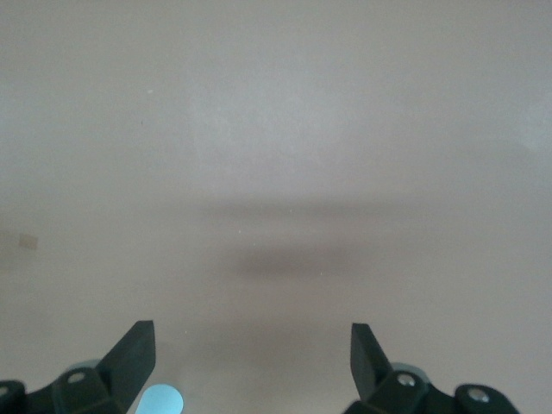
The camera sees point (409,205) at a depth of 22 inches.
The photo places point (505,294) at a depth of 22 inches.
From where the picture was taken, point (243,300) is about 22 inches away.
